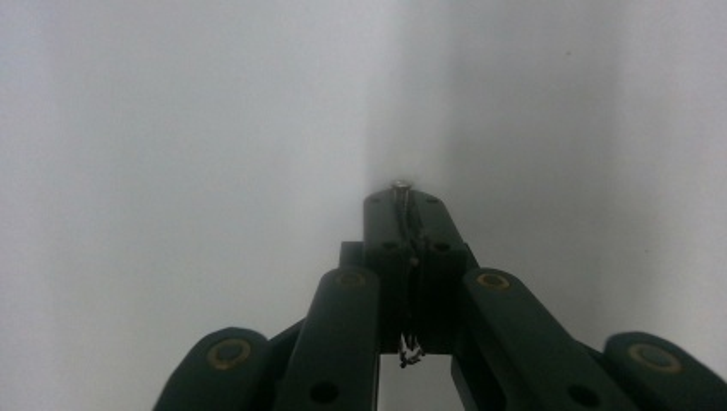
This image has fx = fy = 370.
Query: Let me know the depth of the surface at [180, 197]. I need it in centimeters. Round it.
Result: 11 centimeters
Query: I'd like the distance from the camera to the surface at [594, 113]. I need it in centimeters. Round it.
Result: 11 centimeters
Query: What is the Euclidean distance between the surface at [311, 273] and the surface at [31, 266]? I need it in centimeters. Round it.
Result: 9 centimeters
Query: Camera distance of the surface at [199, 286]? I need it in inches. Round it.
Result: 5 inches
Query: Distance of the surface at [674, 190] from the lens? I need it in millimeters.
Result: 114 millimeters
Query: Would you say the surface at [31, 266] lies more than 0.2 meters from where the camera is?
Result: no
